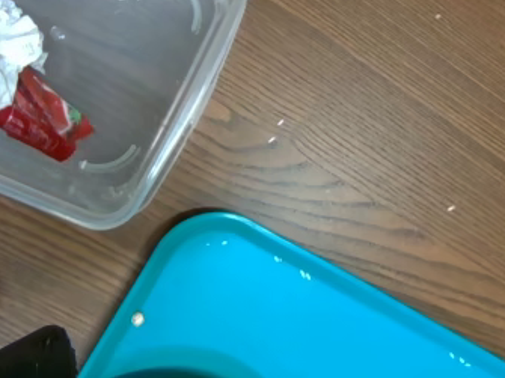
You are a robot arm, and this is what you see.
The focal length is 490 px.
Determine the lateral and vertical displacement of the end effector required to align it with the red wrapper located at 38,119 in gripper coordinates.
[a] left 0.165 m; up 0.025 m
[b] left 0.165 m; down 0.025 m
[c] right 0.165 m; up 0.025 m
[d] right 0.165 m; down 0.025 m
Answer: [b] left 0.165 m; down 0.025 m
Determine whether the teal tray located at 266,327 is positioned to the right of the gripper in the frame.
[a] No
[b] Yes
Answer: [a] No
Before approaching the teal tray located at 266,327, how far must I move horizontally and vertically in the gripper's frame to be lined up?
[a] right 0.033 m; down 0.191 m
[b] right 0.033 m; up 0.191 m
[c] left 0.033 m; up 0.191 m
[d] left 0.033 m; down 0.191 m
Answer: [d] left 0.033 m; down 0.191 m
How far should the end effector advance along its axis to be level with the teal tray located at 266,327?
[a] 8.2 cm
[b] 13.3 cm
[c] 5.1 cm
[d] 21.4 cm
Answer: [d] 21.4 cm
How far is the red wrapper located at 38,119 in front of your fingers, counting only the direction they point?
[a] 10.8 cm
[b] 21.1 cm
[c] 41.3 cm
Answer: [b] 21.1 cm
